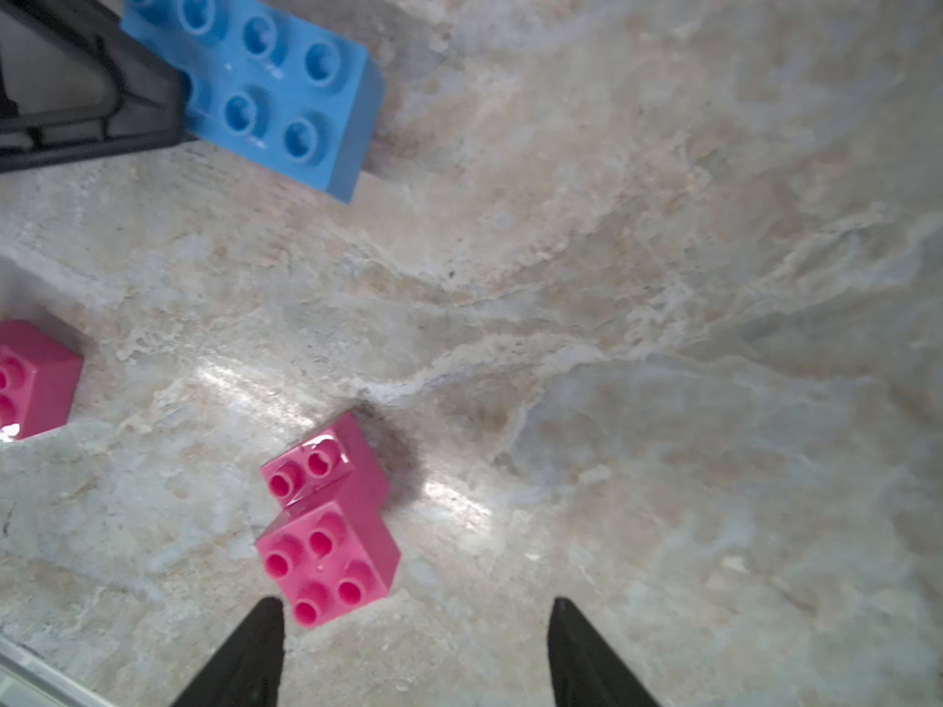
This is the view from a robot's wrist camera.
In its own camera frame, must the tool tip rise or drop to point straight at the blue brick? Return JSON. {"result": "up"}
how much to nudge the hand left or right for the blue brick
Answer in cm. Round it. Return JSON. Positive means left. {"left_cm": 4}
